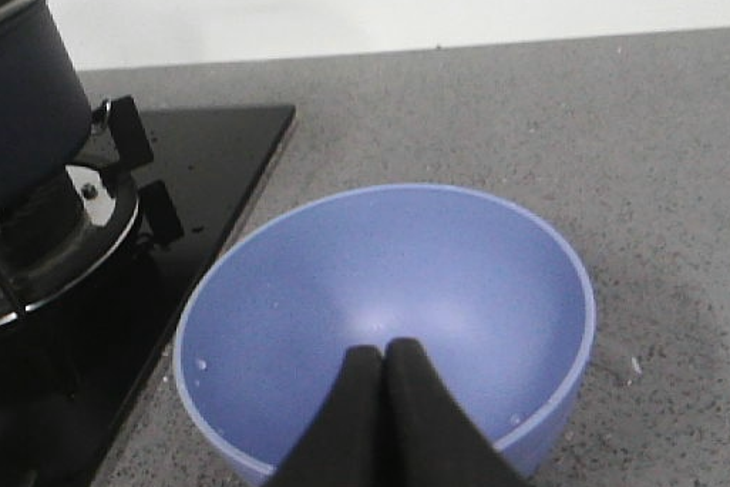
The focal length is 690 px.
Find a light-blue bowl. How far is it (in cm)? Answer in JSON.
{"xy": [453, 268], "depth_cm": 31.2}
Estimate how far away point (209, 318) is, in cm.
27.1
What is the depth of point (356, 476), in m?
0.08
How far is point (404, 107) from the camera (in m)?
0.52
